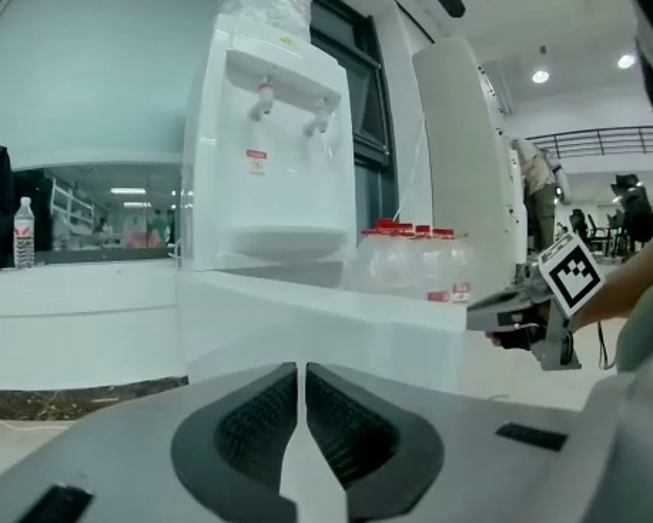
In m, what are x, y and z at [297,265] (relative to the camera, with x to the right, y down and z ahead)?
(-0.046, 0.007, 0.334)

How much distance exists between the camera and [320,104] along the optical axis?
0.328 m

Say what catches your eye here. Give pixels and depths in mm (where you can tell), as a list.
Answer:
- open door (328, 324)
- dispenser (270, 131): 319 mm

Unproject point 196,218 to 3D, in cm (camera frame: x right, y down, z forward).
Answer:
(-15.8, -5.2, 23.1)

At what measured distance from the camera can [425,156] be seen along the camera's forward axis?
1258mm

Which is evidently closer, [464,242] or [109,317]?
[109,317]

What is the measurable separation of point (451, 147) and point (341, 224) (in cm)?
120.2

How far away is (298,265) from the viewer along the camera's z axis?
336 millimetres

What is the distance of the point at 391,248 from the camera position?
2.097ft

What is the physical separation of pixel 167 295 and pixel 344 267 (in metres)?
0.421

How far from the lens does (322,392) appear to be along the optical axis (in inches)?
3.55

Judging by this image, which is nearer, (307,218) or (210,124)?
(210,124)

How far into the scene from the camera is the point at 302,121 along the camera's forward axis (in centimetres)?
36.2

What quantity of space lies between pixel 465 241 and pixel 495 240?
6.65 inches

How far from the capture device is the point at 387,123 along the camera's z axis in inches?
55.27

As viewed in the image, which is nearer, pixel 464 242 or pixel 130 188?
pixel 130 188

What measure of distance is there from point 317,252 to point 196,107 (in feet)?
0.958

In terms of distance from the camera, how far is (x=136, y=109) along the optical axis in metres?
0.546
